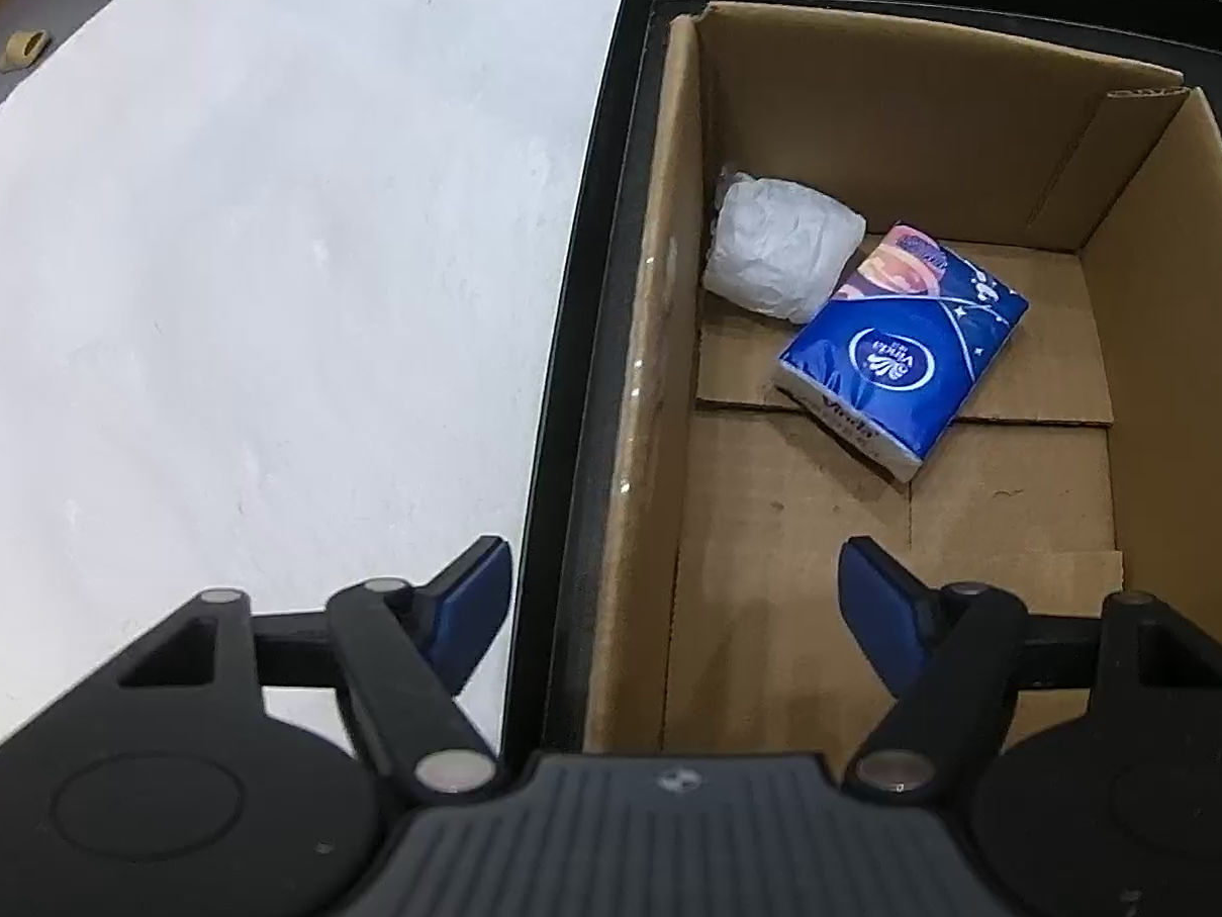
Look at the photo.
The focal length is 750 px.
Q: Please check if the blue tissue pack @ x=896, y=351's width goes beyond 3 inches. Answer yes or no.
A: no
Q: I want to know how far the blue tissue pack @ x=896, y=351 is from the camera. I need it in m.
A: about 0.207 metres
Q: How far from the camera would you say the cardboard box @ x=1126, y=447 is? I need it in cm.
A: about 20.7 centimetres
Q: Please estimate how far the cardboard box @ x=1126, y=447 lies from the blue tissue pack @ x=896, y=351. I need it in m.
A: about 0.086 metres
